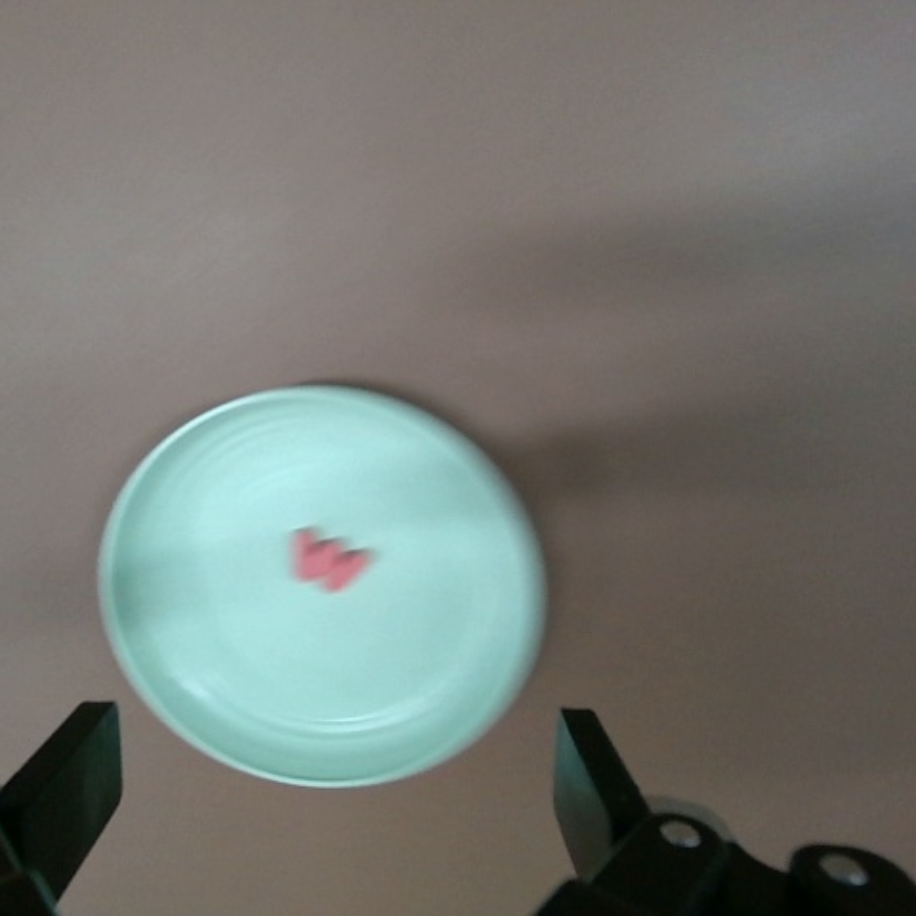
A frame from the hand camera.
Is the green plate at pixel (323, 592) within 4.1 cm of the gripper's line of approach?
A) No
B) Yes
B)
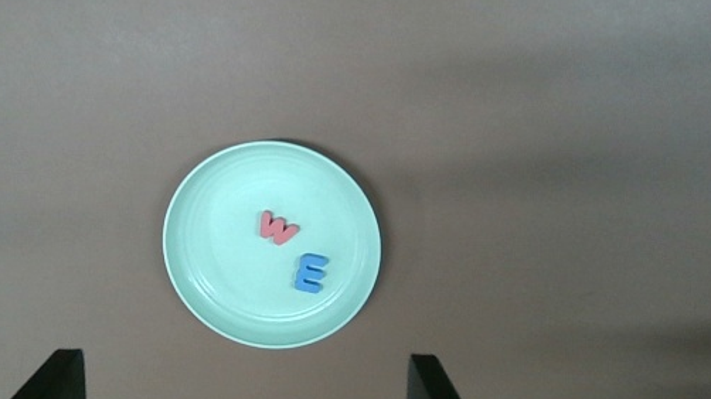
Is the green plate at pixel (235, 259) within 4 cm of the gripper's line of approach?
A) Yes
B) No
B)
